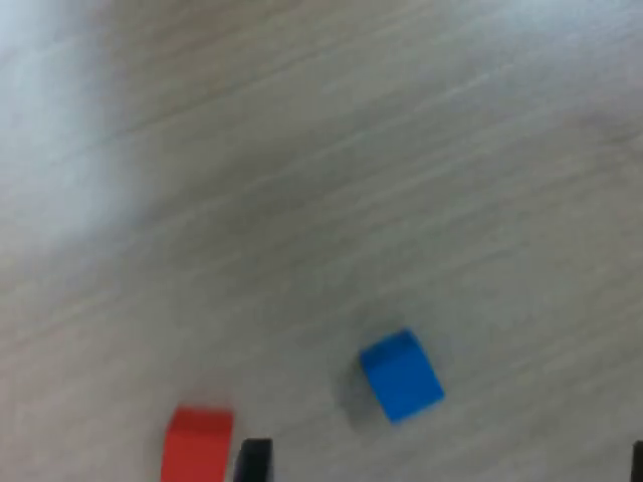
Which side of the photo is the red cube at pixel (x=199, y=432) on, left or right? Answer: left
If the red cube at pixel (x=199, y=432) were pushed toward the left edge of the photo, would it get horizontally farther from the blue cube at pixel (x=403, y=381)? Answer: yes
